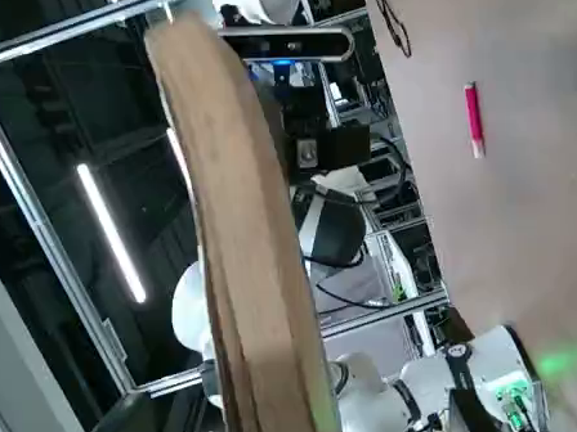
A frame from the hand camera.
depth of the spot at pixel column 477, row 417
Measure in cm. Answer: 11.6cm.
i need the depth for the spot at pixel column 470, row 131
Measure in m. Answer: 0.854m.
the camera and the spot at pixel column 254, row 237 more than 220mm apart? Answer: No.
